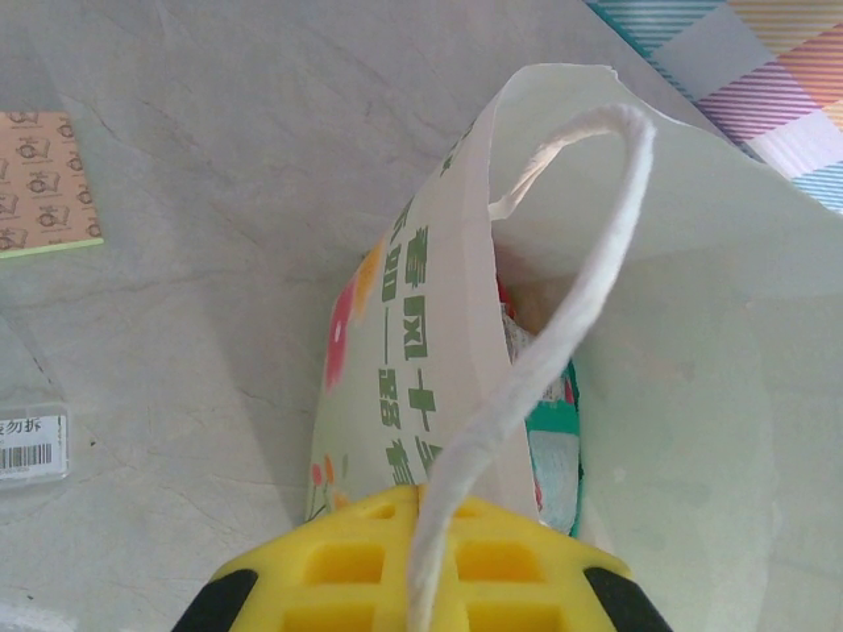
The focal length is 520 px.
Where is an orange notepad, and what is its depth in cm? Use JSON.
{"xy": [48, 213], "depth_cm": 28.7}
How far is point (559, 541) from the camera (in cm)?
6.9
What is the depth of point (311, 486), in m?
0.326
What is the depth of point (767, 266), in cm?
20.9
